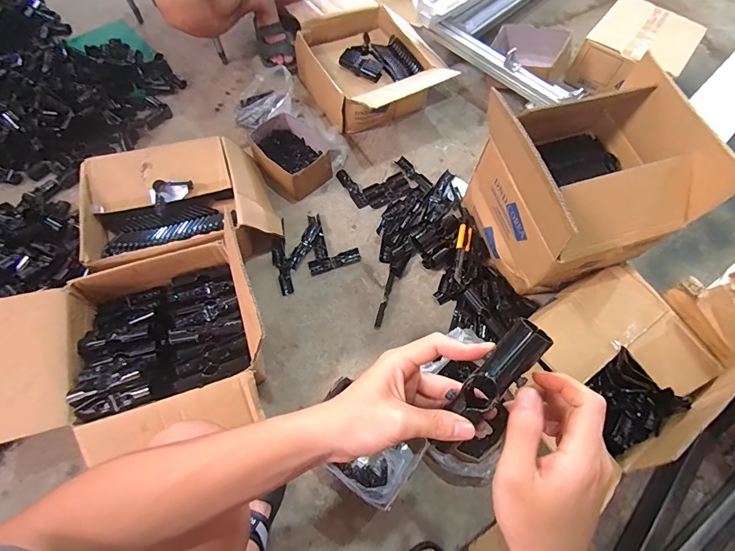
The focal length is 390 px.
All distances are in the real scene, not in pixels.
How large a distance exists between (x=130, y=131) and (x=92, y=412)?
74.2 centimetres

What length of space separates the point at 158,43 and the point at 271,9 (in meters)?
0.43

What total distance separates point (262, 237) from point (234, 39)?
0.76 m

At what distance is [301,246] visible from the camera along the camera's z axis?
37.27 inches

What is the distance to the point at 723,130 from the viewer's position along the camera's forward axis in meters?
0.95

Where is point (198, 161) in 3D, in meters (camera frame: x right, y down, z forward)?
(-0.397, -0.268, 0.904)

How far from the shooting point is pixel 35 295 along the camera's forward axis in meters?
0.71

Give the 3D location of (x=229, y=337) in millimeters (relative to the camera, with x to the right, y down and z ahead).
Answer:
(-256, 116, 716)

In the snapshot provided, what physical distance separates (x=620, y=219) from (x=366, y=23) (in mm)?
958

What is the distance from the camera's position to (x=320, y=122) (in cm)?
112.2

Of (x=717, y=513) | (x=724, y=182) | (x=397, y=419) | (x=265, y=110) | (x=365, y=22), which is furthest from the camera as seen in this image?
(x=365, y=22)

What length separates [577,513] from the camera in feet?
0.86

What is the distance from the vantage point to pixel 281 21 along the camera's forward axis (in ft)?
4.14

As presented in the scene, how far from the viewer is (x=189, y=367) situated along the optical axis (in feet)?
2.27

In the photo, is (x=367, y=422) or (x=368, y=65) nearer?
(x=367, y=422)

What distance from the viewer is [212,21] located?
37.79 inches

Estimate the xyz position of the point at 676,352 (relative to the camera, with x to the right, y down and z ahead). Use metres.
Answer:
(0.605, 0.151, 0.755)

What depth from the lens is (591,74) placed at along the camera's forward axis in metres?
1.19

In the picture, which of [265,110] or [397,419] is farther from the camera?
[265,110]

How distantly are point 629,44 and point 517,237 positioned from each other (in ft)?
2.72

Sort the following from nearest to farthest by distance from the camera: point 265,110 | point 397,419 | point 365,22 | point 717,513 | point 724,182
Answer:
point 397,419 → point 724,182 → point 717,513 → point 265,110 → point 365,22

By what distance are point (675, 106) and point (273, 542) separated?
105.2cm

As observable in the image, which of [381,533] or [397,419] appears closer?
[397,419]
